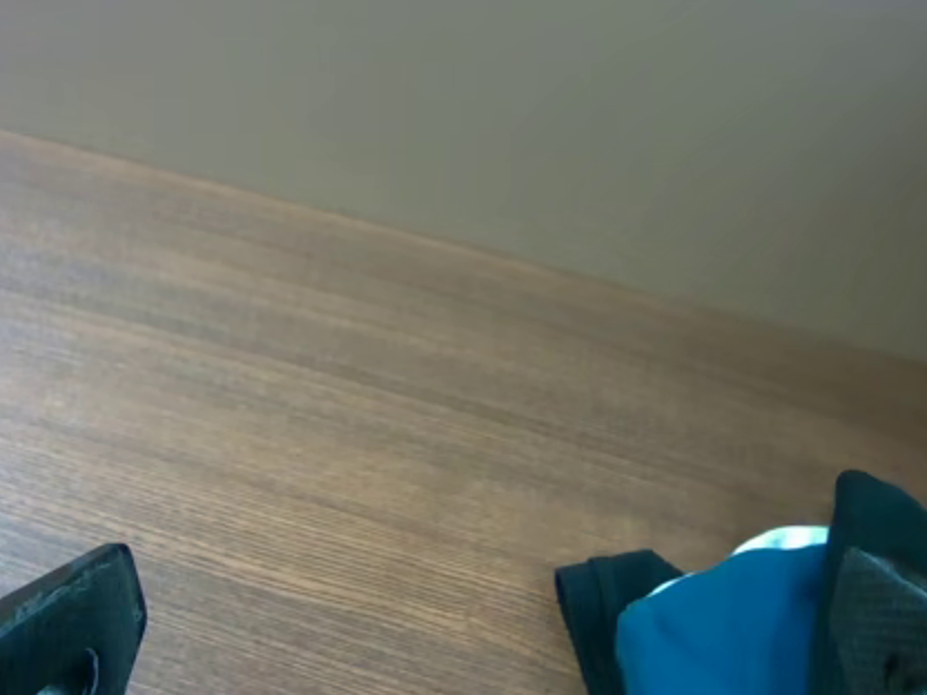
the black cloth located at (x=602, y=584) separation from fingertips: 22.9 centimeters
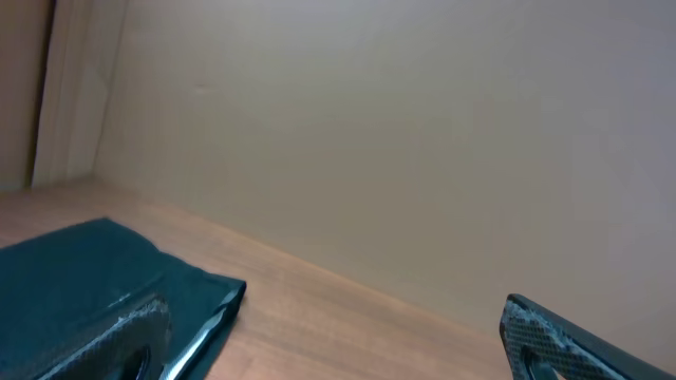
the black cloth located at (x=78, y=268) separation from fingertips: 42.3 centimeters
